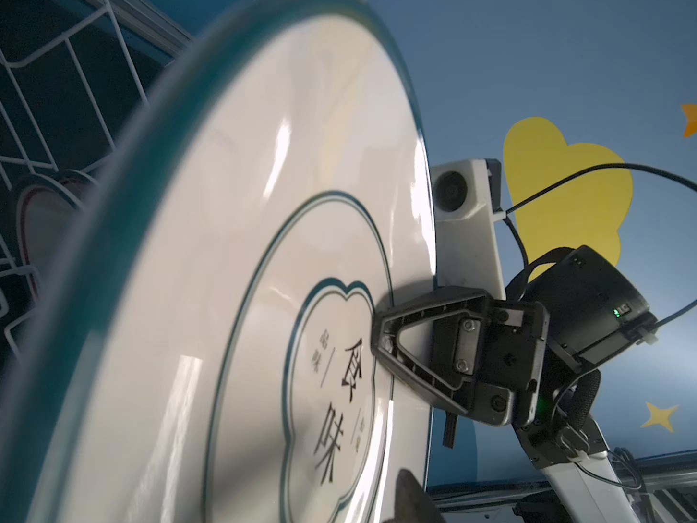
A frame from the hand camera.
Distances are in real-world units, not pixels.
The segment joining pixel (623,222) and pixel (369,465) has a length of 0.678 m.
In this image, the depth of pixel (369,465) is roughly 0.137 m.
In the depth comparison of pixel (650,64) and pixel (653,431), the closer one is pixel (650,64).
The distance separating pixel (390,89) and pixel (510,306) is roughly 0.135 m.
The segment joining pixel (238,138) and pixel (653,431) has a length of 0.932 m.
